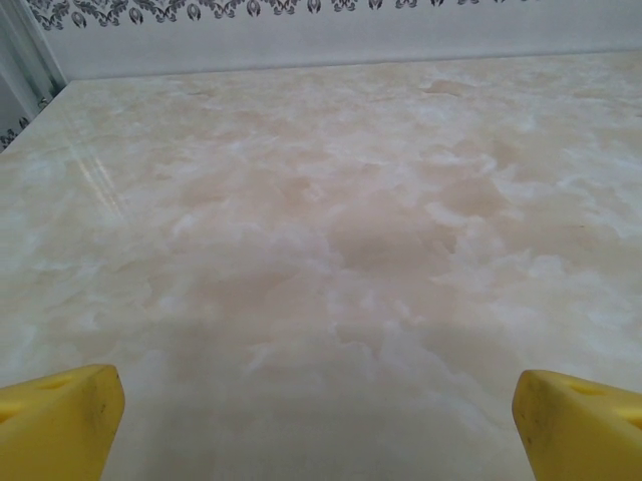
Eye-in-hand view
Tell me if the surface at (607, 351) is beyond 0.4 m from the camera. Answer in JSON.
Answer:
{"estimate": false}
camera to the surface at (588, 226) distance pls
I need it in metres. Answer in JSON.
Answer:
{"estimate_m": 0.223}
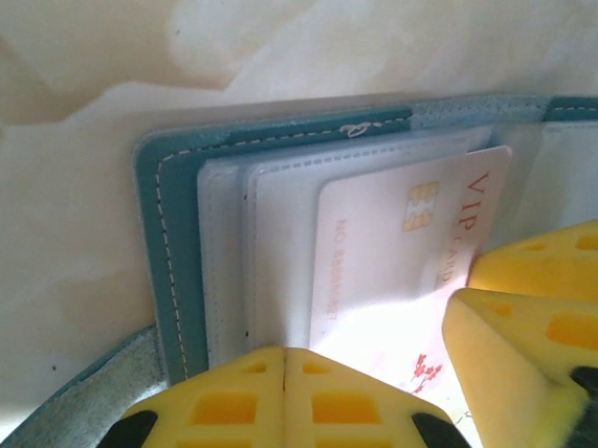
Tell me if the surface at (352, 143) is beyond 0.04 m from the camera. Answer in JSON.
Answer:
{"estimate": true}
camera to the surface at (89, 44) distance pls
I need it in metres. Answer in JSON.
Answer:
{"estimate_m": 0.057}
